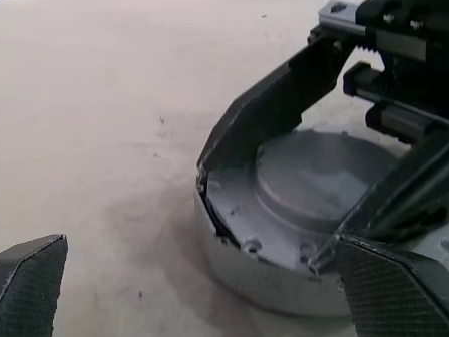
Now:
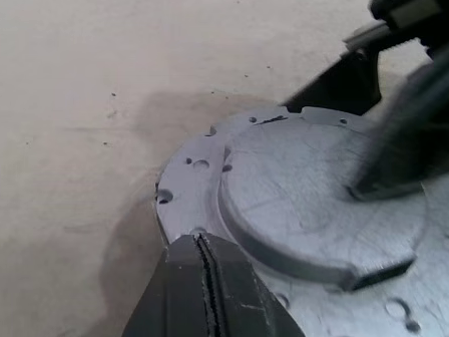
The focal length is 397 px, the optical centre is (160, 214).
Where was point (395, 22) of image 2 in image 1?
moved
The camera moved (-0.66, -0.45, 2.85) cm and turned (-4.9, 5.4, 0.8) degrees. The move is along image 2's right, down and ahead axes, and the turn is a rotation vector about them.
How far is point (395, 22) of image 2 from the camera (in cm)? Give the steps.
Same point in image 1: it moved, so can't triangulate
Estimated depth ≈ 15.0 cm
